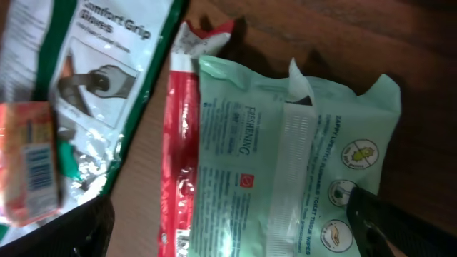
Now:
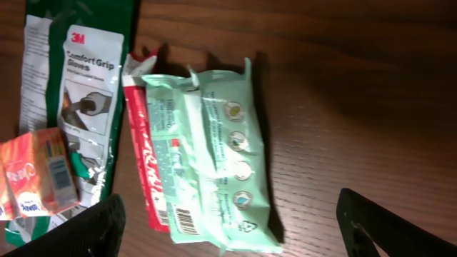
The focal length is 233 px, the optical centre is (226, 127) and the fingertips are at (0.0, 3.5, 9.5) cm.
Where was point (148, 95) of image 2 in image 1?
[204, 89]
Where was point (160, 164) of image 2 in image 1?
[206, 207]
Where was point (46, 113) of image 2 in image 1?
[35, 77]
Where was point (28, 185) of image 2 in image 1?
out of view
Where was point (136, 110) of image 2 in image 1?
[183, 109]
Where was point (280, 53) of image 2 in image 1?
[432, 77]
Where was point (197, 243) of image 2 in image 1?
out of view
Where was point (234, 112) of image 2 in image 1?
[360, 155]
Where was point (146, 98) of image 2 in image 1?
[199, 94]
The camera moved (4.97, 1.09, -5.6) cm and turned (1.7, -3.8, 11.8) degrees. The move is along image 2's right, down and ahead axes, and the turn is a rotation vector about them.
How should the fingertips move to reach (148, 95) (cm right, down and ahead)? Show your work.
Same point in image 1: (204, 89)
Lens distortion: small
With the camera's turn undone = (204, 89) rotated by (-1.7, 3.8, -11.8) degrees = (213, 100)
Shift in x = 213 - 148 = 65 px
Pixels from centre = 213 - 226 = -13 px
Depth = (focal length * move right - pixels from centre * move ahead) / shift = (233 * 4.97 - (-13) * (-5.6)) / 65 = (1158.01 - 72.8) / 65 = 1085.21 / 65 = 16.7 cm
Right of the camera = (x - centre x) * depth / focal length = (148 - 226) * 16.7 / 233 = -5.6 cm
Down from the camera = (y - centre y) * depth / focal length = (95 - 127) * 16.7 / 233 = -2.3 cm
Offset = (right, down, depth) - fingertips = (-5.6, -2.3, 16.7) - (0.0, 3.5, 9.5) = (-5.6, -5.8, 7.2) cm
Between the fingers? no
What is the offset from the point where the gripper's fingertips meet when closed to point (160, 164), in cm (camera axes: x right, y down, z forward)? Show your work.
Same point in image 1: (206, 207)
Lens distortion: small
With the camera's turn undone = (206, 207) rotated by (-1.7, 3.8, -11.8) degrees = (239, 216)
Shift in x = 239 - 160 = 79 px
Pixels from centre = 239 - 226 = 13 px
Depth = (focal length * move right - pixels from centre * move ahead) / shift = (233 * 4.97 - 13 * (-5.6)) / 79 = (1158.01 - (-72.8)) / 79 = 1230.81 / 79 = 15.6 cm
Right of the camera = (x - centre x) * depth / focal length = (160 - 226) * 15.6 / 233 = -4.4 cm
Down from the camera = (y - centre y) * depth / focal length = (164 - 127) * 15.6 / 233 = 2.5 cm
Offset = (right, down, depth) - fingertips = (-4.4, 2.5, 15.6) - (0.0, 3.5, 9.5) = (-4.4, -1.0, 6.1) cm
Between the fingers? no
